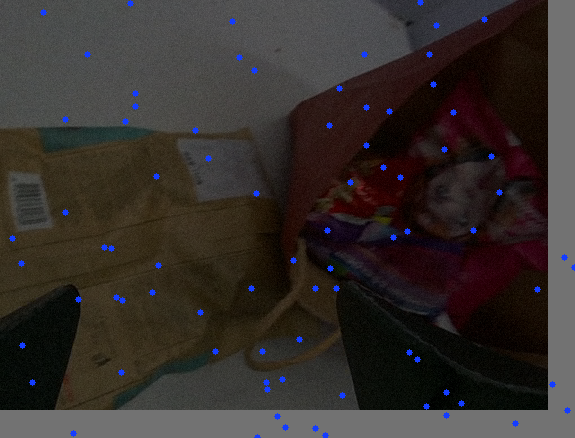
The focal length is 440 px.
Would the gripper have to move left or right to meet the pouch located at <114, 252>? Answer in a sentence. Relative to the end effector, the pouch located at <114, 252> falls on the left.
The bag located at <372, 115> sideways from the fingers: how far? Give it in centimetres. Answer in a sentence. To be in line with the bag located at <372, 115>, the fingertips should slide 11.9 cm to the right.
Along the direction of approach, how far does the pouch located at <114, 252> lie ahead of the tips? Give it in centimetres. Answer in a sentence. Moving straight along its axis, the tool tip reaches the level of the pouch located at <114, 252> after 10.7 cm.
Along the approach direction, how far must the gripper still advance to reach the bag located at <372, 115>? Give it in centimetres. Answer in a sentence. Projected onto the approach axis, the distance from the fingertips to the bag located at <372, 115> comes to 20.9 cm.
